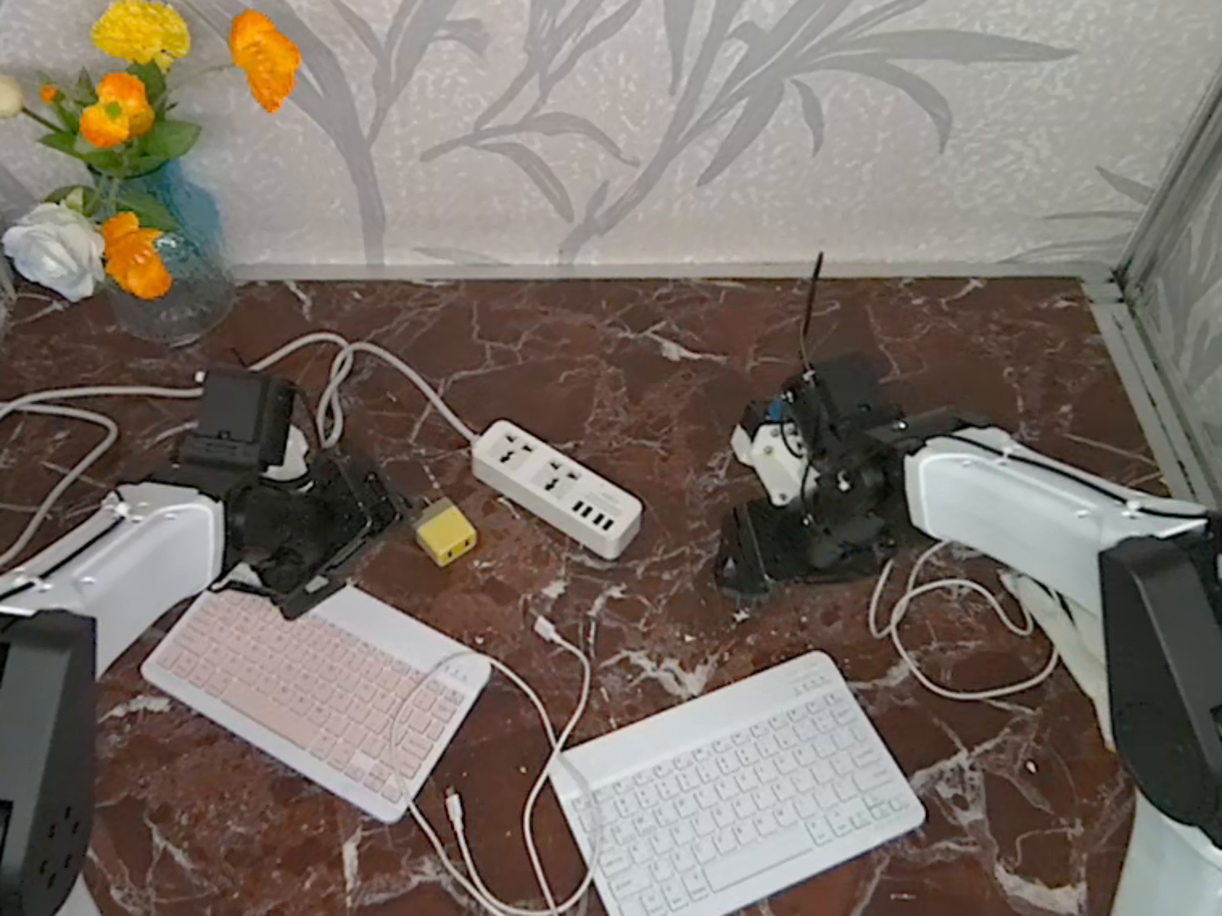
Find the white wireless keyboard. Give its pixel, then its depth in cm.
(715, 804), 87.8 cm
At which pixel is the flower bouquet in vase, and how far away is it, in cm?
(140, 235), 90.1 cm
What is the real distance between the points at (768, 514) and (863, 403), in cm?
12.7
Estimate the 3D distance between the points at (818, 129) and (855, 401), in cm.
43.3
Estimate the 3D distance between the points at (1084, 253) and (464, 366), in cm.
67.7
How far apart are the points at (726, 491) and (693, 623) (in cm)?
14.4
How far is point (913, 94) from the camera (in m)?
1.115
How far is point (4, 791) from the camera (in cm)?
47.5
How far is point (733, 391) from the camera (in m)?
1.147
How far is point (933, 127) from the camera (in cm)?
115.0
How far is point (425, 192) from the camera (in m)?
1.202
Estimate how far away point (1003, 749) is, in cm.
91.3
